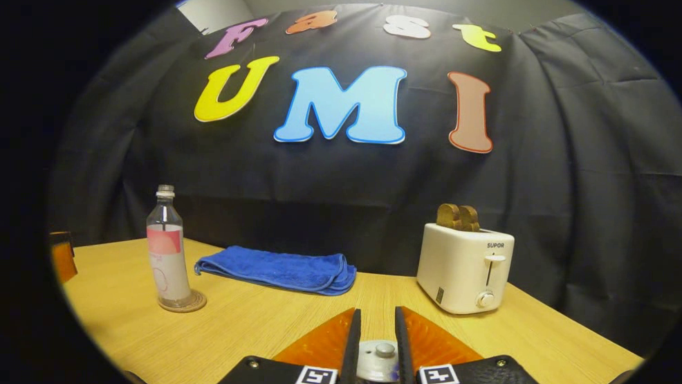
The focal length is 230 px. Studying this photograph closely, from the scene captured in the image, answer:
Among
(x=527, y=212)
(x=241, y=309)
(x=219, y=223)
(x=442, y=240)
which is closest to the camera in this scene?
(x=241, y=309)

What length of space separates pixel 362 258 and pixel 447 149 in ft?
1.30

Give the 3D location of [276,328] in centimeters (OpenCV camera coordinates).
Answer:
(-9.6, 20.0, 23.0)

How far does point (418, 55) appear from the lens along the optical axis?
572 mm

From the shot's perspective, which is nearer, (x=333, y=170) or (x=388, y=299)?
(x=388, y=299)

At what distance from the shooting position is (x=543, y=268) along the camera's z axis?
366 millimetres

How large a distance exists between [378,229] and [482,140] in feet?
1.35

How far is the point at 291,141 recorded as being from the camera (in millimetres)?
565

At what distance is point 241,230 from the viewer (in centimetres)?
58.4

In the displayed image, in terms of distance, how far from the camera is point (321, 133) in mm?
560

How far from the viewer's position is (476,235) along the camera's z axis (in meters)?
0.28

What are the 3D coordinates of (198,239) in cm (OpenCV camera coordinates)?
(-49.4, 16.2, 61.9)

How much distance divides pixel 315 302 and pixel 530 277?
572 millimetres

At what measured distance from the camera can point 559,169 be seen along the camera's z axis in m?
0.39

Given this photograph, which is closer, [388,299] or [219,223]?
[388,299]

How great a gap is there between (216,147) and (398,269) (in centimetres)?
67.2

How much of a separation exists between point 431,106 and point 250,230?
0.64 meters

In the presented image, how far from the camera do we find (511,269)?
441 mm

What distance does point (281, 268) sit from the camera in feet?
1.43

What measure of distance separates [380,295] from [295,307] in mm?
170

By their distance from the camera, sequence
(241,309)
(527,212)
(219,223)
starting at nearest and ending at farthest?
(241,309), (527,212), (219,223)

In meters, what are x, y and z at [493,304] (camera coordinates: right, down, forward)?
(0.248, 0.209, 0.252)

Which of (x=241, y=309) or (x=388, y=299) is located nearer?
(x=241, y=309)
